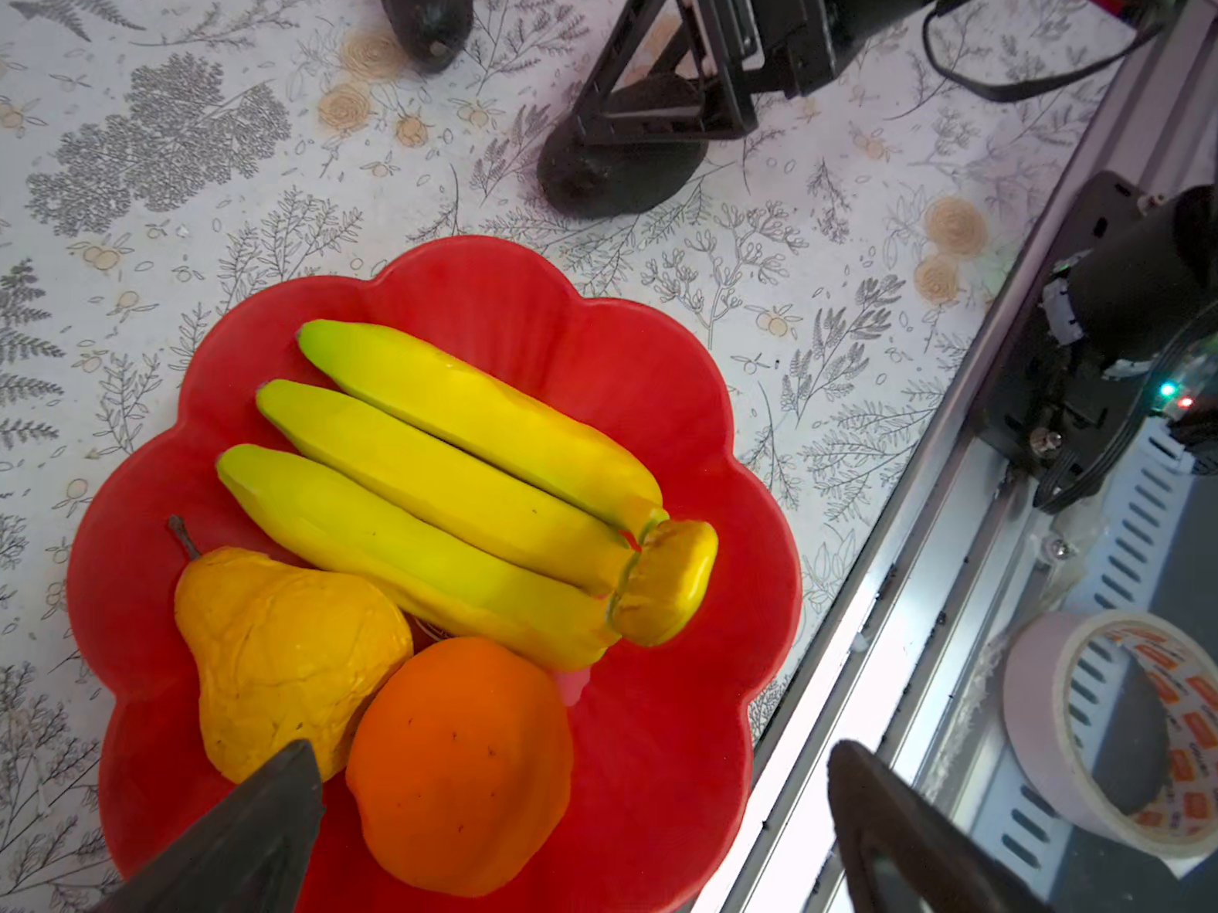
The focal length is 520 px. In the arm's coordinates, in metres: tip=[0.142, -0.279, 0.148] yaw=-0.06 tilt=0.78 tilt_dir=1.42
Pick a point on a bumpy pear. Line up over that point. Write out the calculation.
Bumpy pear: at (284, 652)
Spot straight below the gripper: (564, 695)
Offset right in the image ≈ -0.088 m
Offset up in the image ≈ 0.015 m
Image right, in the arm's axes = (cos(yaw), sin(yaw)) = (cos(-0.06), sin(-0.06)) = (0.998, -0.060)
Image up, in the arm's axes = (-sin(yaw), cos(yaw)) = (0.060, 0.998)
Move = offset right * image right + offset up * image up = -0.088 * (0.998, -0.060) + 0.015 * (0.060, 0.998) = (-0.087, 0.020) m
New position = tip + move = (0.142, -0.279) + (-0.087, 0.020) = (0.055, -0.259) m
Length of the move = sqrt((-0.087)^2 + 0.020^2) = 0.089 m
Lined up to begin with (within 0.02 m)? 0.089 >= 0.02, so no
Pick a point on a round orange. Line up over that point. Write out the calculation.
Round orange: at (458, 764)
Spot straight below the gripper: (564, 695)
Offset right in the image ≈ -0.031 m
Offset up in the image ≈ -0.014 m
Image right, in the arm's axes = (cos(yaw), sin(yaw)) = (cos(-0.06), sin(-0.06)) = (0.998, -0.060)
Image up, in the arm's axes = (-sin(yaw), cos(yaw)) = (0.060, 0.998)
Move = offset right * image right + offset up * image up = -0.031 * (0.998, -0.060) + (-0.014) * (0.060, 0.998) = (-0.032, -0.012) m
New position = tip + move = (0.142, -0.279) + (-0.032, -0.012) = (0.110, -0.291) m
Length of the move = sqrt((-0.032)^2 + (-0.012)^2) = 0.034 m
Lined up to begin with (within 0.02 m)? 0.034 >= 0.02, so no
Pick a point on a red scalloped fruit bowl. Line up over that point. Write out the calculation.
Red scalloped fruit bowl: at (659, 370)
Spot straight below the gripper: (564, 695)
Offset right in the image ≈ 0.040 m
Offset up in the image ≈ 0.119 m
Image right, in the arm's axes = (cos(yaw), sin(yaw)) = (cos(-0.06), sin(-0.06)) = (0.998, -0.060)
Image up, in the arm's axes = (-sin(yaw), cos(yaw)) = (0.060, 0.998)
Move = offset right * image right + offset up * image up = 0.040 * (0.998, -0.060) + 0.119 * (0.060, 0.998) = (0.047, 0.116) m
New position = tip + move = (0.142, -0.279) + (0.047, 0.116) = (0.189, -0.163) m
Length of the move = sqrt(0.047^2 + 0.116^2) = 0.125 m
Lined up to begin with (within 0.02 m)? 0.125 >= 0.02, so no
